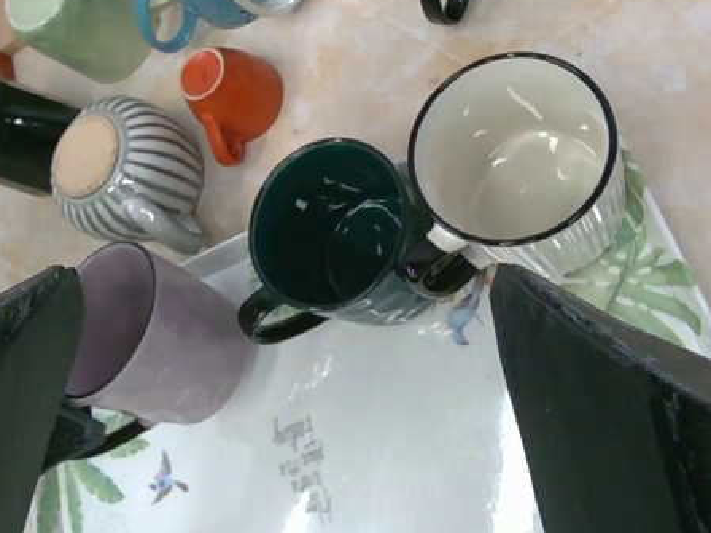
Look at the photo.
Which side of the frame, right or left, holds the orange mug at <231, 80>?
left
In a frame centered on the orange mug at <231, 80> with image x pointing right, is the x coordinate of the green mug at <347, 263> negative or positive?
positive
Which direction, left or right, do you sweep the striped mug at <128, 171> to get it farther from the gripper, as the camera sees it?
left
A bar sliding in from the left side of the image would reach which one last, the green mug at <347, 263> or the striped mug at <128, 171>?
the green mug
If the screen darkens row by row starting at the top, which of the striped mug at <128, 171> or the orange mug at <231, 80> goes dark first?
the orange mug
